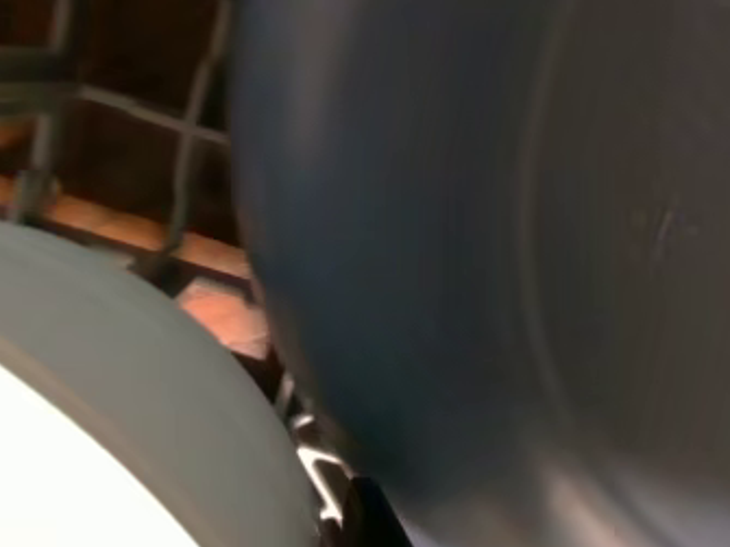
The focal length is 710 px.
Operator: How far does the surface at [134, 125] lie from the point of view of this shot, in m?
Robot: about 0.176m
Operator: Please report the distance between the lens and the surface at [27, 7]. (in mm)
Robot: about 170mm
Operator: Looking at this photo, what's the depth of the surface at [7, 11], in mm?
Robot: about 171mm
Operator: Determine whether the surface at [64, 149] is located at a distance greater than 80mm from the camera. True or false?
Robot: true
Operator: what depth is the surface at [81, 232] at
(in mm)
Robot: about 184mm
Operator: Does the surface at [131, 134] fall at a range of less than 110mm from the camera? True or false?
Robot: false
